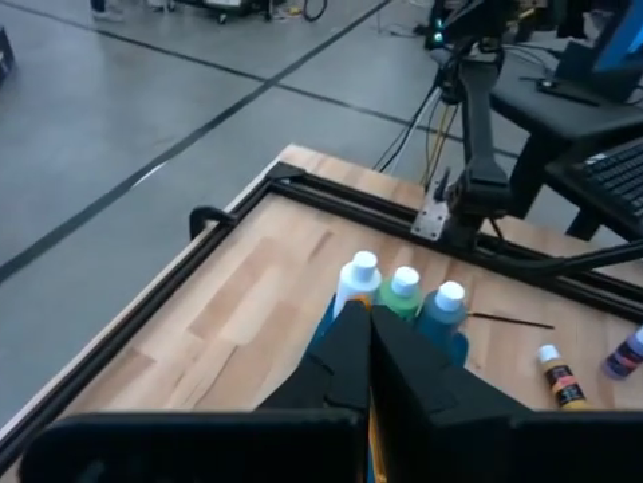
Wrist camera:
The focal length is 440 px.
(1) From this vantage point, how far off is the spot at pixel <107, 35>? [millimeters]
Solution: Roughly 3549 mm.
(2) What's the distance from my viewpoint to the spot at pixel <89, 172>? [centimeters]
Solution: Approximately 223.1 cm.
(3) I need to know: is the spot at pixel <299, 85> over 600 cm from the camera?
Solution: No
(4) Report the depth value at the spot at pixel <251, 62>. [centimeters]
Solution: About 346.0 cm.
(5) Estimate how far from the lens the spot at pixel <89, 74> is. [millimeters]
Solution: That's 3000 mm.
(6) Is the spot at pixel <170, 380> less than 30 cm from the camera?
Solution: No
